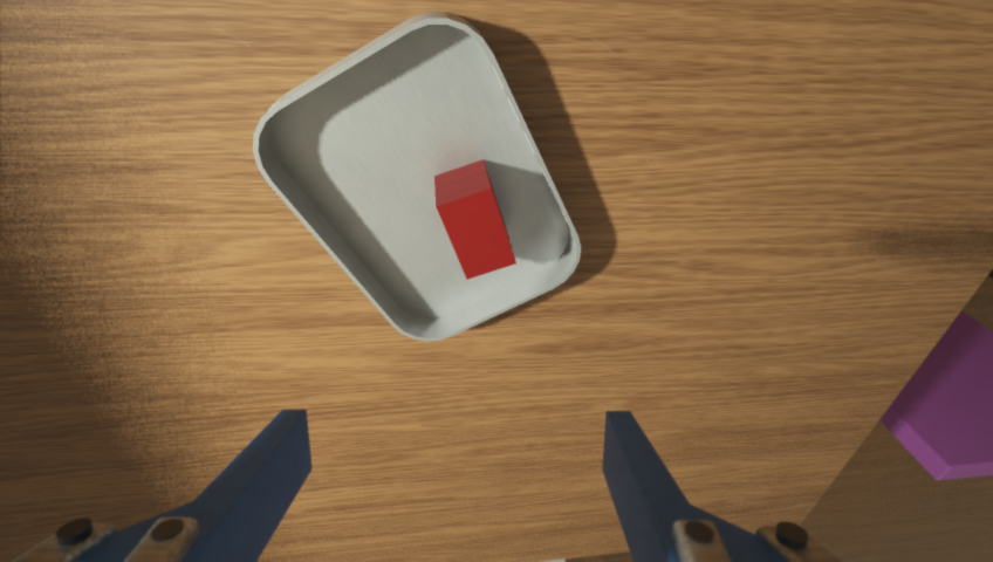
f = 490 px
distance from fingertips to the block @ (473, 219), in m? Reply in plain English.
Right now, the block @ (473, 219) is 0.226 metres from the gripper tips.
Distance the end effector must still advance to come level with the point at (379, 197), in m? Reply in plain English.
The gripper's remaining advance to be level with the point at (379, 197) is 0.265 metres.
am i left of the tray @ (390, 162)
no
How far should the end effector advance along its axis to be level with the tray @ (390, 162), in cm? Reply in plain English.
Ignoring sideways offset, the tray @ (390, 162) is ahead of the fingertips along the approach axis by 25.7 centimetres.
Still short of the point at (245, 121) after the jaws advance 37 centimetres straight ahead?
no
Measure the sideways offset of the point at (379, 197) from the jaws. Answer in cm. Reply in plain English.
Laterally, the point at (379, 197) lies away from the gripper tips by 7.9 centimetres left.
